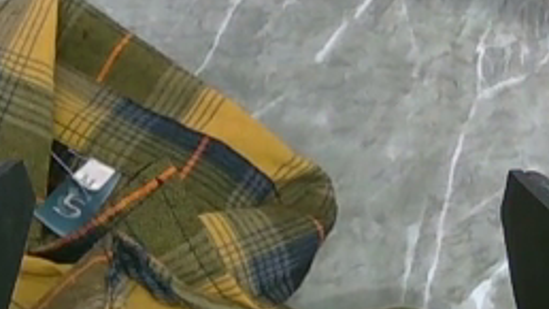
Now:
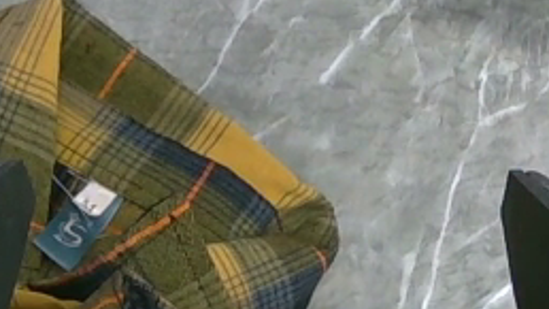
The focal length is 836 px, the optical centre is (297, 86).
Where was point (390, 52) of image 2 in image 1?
[385, 29]
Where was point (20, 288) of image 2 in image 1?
[22, 262]
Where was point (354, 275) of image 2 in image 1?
[357, 248]
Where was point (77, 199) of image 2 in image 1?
[77, 175]
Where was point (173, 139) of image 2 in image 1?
[169, 117]
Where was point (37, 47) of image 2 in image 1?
[33, 33]
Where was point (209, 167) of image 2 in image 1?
[204, 141]
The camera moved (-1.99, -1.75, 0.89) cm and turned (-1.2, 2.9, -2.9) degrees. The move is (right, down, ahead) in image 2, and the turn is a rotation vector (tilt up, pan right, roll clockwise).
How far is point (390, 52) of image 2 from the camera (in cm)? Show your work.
Same point in image 1: (385, 29)
Lens distortion: small
With the camera's turn undone = (385, 29) rotated by (1.2, -2.9, 2.9) degrees = (346, 15)
Disparity in x = 346 − 390 = -44 px
Pixels from centre = 346 − 297 = 49 px
Depth = (focal length × move right − pixels from centre × move ahead) / disparity = (836 × (-1.99) − 49 × 0.89) / (-44) = (-1663.64 − 43.61) / (-44) = -1707.25 / (-44) = 38.8 cm
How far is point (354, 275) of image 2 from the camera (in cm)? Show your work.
Same point in image 1: (357, 248)
Lens distortion: small
With the camera's turn undone = (357, 248) rotated by (1.2, -2.9, 2.9) degrees = (307, 231)
Disparity in x = 307 − 354 = -47 px
Pixels from centre = 307 − 297 = 10 px
Depth = (focal length × move right − pixels from centre × move ahead) / disparity = (836 × (-1.99) − 10 × 0.89) / (-47) = (-1663.64 − 8.9) / (-47) = -1672.54 / (-47) = 35.6 cm
